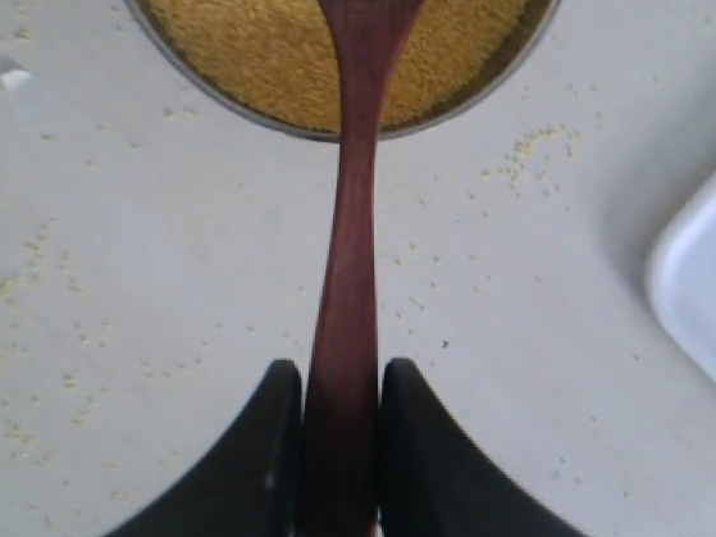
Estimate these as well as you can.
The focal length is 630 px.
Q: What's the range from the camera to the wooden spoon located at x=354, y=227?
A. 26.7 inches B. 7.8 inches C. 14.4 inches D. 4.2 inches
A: D
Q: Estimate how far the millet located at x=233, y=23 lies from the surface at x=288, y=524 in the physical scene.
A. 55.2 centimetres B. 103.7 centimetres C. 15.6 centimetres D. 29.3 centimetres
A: C
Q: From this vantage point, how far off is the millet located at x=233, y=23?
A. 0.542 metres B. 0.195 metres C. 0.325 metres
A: B
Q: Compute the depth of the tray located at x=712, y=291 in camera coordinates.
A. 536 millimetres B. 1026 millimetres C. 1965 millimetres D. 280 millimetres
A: D
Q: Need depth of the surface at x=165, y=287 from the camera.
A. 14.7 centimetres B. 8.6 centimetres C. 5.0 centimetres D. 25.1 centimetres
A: D
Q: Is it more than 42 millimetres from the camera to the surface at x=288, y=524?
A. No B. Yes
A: B
